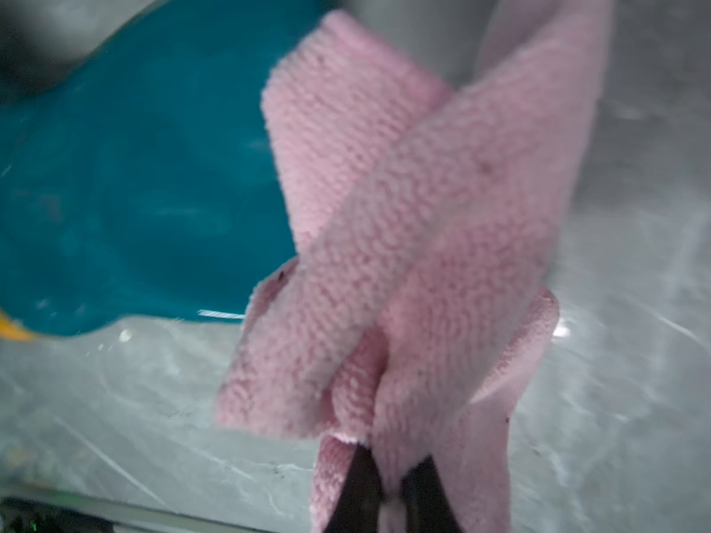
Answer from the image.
Depth order question: does point (681, 220) come after point (380, 431) going away from the camera? True or false?
True.
How far into the scene is point (706, 383), counting from the camera? [inches] Tell me briefly.
Roughly 5.4 inches from the viewpoint.
Given point (65, 421) and point (131, 366), return the one farther from the camera. Tell me briefly.
Point (65, 421) is further away.
how much further is point (113, 406) than point (706, 62) from the cam
[inches] Tell me briefly.
Close to 8.1 inches.
How far do you reckon point (681, 220) is from point (131, 366)? [inches] Tell me briefly.
Looks like 15.6 inches.
